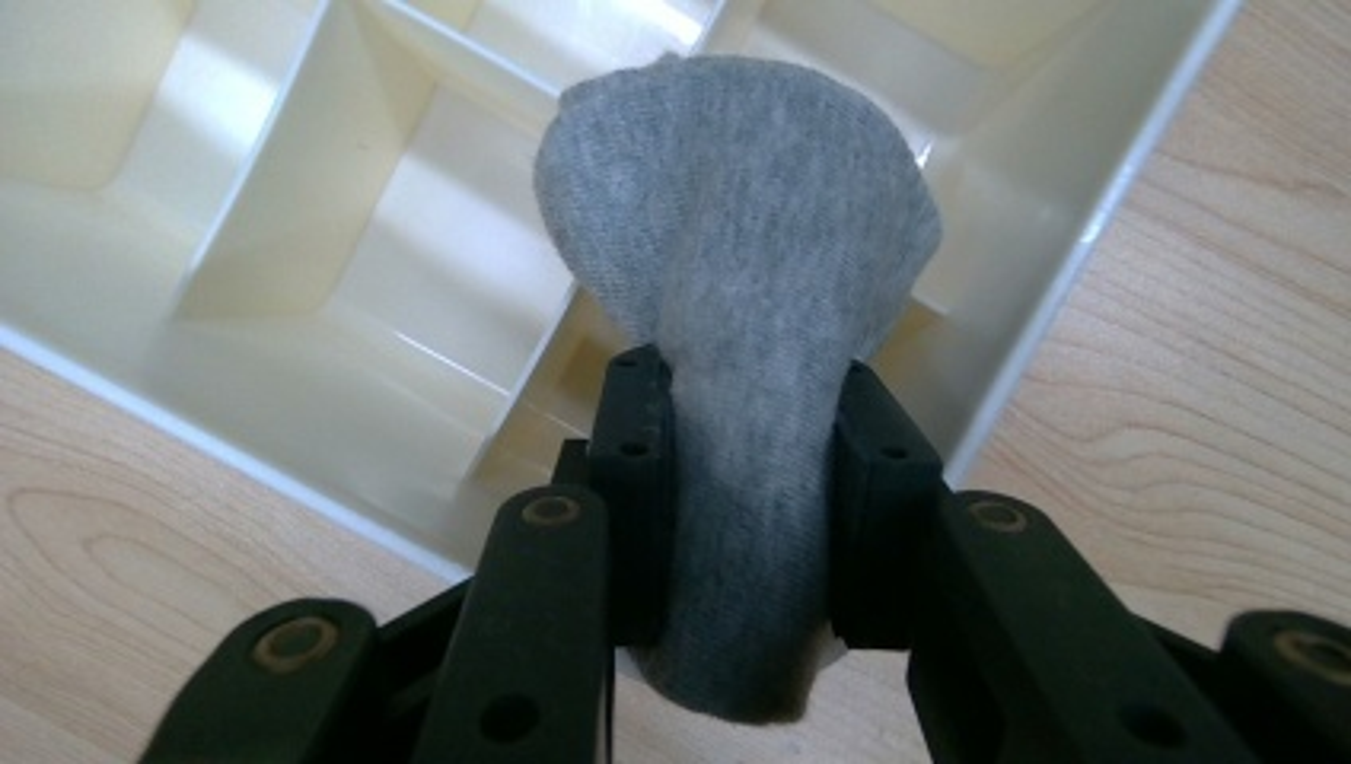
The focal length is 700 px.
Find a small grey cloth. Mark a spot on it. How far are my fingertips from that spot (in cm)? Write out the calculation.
Where the fingertips would meet: at (729, 422), depth: about 11.2 cm
Small grey cloth: at (737, 205), depth: about 8.5 cm
Forward = object depth - fingertip depth = 8.5 - 11.2 = -2.7 cm
Right of the fingertips: about -0.1 cm
Down from the fingertips: about -2.8 cm
Straight-line distance = sqrt(forward^2 + right^2 + down^2) = sqrt((-2.7)^2 + (-0.1)^2 + (-2.8)^2) = 3.9 cm
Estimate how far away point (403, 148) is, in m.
0.16
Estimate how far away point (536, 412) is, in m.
0.17
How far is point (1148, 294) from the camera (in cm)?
16.3
